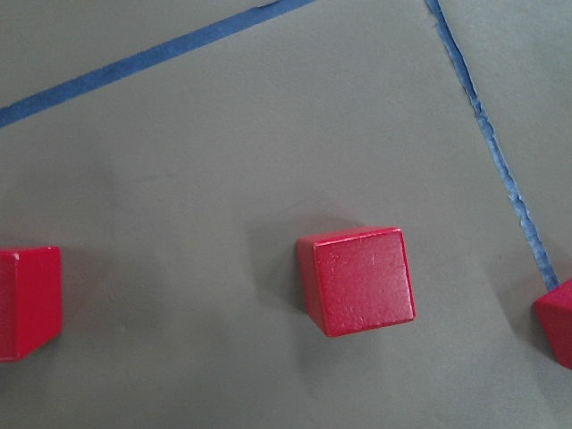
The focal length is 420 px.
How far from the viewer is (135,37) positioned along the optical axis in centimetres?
24.4

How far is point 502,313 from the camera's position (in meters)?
0.277

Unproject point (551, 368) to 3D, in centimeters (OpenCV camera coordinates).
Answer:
(18.1, 10.3, 28.2)

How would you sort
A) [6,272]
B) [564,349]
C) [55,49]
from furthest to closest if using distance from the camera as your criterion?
1. [564,349]
2. [55,49]
3. [6,272]

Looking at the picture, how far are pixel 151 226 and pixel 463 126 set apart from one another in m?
0.209

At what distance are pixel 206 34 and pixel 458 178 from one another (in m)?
0.184

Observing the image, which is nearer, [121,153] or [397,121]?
[121,153]

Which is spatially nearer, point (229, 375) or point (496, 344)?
point (229, 375)

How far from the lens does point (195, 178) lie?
0.814 ft

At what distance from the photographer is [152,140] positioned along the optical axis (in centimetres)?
24.5

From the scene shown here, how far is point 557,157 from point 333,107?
16.1cm

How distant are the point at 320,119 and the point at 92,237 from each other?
153mm

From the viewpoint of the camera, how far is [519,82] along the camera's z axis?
281mm

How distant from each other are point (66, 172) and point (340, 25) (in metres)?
0.188

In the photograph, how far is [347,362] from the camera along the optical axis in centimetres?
26.1

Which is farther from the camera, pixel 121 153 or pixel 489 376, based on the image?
pixel 489 376

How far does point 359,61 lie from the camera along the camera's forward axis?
0.265 m

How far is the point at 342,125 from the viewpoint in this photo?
10.33 inches

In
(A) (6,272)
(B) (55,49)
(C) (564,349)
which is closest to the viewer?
(A) (6,272)

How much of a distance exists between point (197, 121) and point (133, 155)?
0.138 ft

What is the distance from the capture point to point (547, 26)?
0.936 feet

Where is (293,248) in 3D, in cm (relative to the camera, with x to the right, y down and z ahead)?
(0.4, 2.0, 25.7)

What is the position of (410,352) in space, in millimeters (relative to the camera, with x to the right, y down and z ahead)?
(80, 87, 267)
